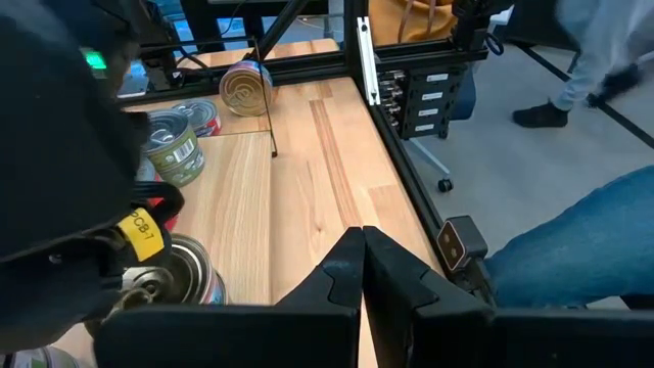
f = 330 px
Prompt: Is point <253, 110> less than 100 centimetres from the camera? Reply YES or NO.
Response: YES

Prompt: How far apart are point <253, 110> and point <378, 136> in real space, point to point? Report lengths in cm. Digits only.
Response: 21.8

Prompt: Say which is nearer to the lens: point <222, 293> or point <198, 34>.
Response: point <222, 293>

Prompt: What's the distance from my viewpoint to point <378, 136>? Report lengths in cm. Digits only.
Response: 53.3

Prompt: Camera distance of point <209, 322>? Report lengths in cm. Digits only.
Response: 3.4

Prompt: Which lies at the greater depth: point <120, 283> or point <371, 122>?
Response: point <371, 122>

